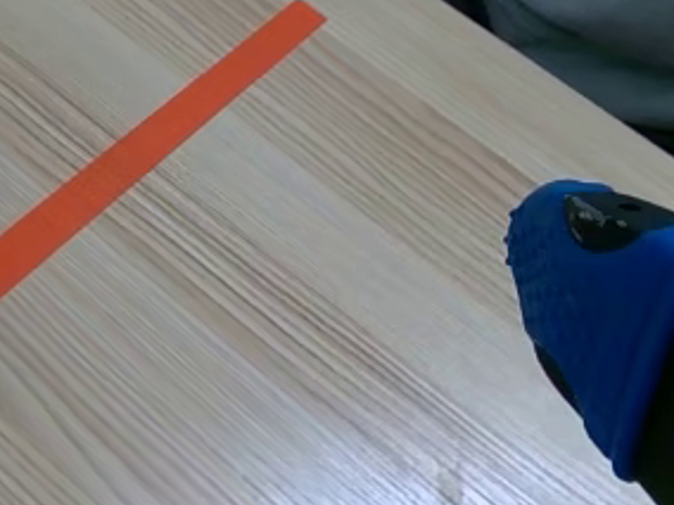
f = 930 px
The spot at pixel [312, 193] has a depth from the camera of 41.2 centimetres.
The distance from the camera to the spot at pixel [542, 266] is 11.3 centimetres.
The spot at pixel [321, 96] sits 44.3 centimetres from the camera.
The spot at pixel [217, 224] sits 38.8 centimetres from the camera.
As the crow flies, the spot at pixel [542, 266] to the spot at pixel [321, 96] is 34.0 centimetres.
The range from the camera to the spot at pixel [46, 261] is 35.4 centimetres.
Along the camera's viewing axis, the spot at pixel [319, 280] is 39.0 centimetres out.
